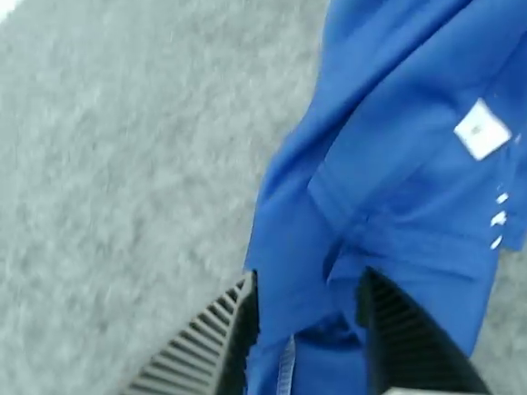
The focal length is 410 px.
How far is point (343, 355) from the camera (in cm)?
19.3
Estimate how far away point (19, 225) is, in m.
0.283
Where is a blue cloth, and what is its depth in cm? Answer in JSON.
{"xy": [412, 165], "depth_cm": 18.3}
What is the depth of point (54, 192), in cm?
28.6
